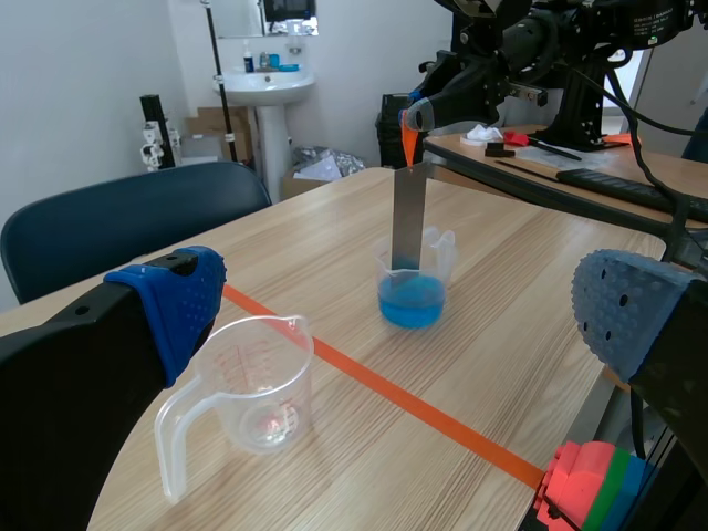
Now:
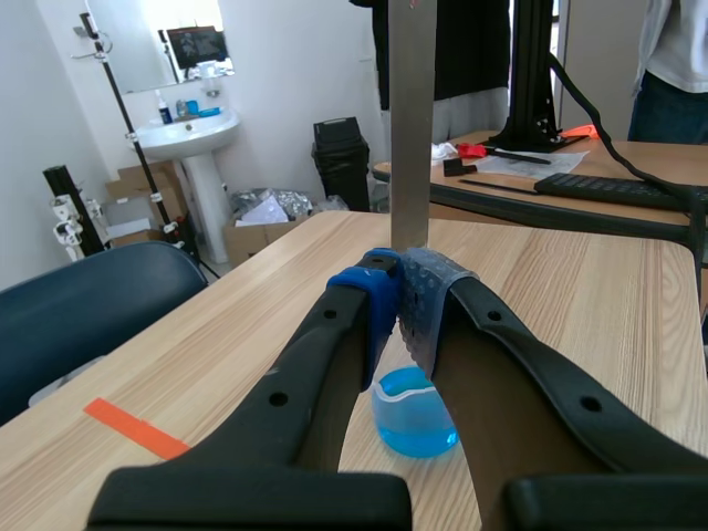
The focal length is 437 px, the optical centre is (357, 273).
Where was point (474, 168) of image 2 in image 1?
[512, 153]
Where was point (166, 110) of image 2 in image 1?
[250, 59]
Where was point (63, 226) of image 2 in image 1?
[149, 148]
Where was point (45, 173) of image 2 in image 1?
[142, 98]
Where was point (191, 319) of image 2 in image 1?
[257, 224]
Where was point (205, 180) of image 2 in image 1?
[273, 131]
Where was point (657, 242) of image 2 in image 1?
[642, 234]
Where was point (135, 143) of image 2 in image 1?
[220, 85]
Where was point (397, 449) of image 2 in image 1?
[390, 319]
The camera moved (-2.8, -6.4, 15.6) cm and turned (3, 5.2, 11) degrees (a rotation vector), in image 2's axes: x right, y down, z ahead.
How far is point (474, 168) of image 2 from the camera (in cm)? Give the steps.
Same point in image 1: (512, 153)
Lens distortion: small
Without the rotation = (512, 153) rotated by (-3, -5.2, -11) degrees = (445, 157)
Disparity in x = 445 - 474 = -29 px
Pixels from centre = 445 - 357 = 88 px
Depth = (focal length * move right - pixels from centre * move ahead) / disparity = (437 * (-2.8) - 88 * 15.6) / (-29) = (-1223.6 - 1372.8) / (-29) = -2596.4 / (-29) = 89.5 cm
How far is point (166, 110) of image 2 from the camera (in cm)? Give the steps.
Same point in image 1: (250, 59)
Lens distortion: small
Without the rotation = (250, 59) rotated by (-3, -5.2, -11) degrees = (173, 109)
Disparity in x = 173 - 166 = 7 px, too small to triangulate
Depth: about 235.0 cm
